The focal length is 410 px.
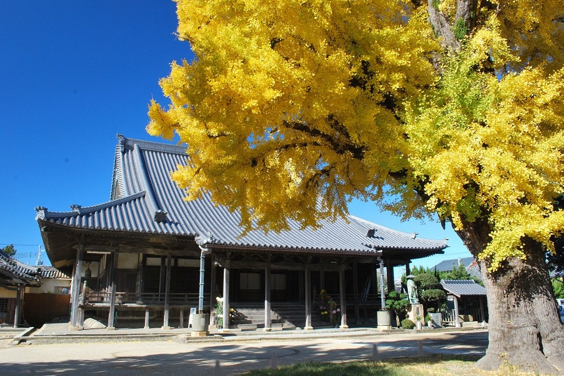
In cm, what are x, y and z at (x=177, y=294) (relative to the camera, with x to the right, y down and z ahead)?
(-438, 445, 1711)

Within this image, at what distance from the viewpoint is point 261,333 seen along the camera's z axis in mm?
15625

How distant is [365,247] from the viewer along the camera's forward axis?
18.5m

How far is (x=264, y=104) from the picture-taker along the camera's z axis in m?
6.23

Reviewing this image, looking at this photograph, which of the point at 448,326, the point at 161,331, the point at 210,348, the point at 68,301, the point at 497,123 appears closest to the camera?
the point at 497,123

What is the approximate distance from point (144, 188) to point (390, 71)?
15494 mm

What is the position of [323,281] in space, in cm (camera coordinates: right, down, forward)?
(198, 450, 1969)

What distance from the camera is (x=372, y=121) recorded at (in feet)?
21.1

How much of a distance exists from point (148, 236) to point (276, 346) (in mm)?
7000

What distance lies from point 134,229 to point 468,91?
12.5m

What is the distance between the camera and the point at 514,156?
19.8ft

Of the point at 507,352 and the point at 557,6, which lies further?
the point at 557,6

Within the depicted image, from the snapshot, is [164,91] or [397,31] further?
[164,91]

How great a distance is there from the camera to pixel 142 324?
17.3 meters

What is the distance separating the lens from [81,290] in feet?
60.2

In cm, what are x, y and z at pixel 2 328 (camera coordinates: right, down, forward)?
(-1259, 633, 1839)

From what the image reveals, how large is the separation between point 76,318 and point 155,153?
11.9 m

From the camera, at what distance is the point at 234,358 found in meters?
9.76

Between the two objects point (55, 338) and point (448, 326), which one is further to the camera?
point (448, 326)

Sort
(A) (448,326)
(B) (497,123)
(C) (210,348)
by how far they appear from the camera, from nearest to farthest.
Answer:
(B) (497,123), (C) (210,348), (A) (448,326)

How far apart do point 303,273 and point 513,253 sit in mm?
15552

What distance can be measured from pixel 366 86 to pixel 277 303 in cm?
1358

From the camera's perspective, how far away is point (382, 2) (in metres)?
7.02
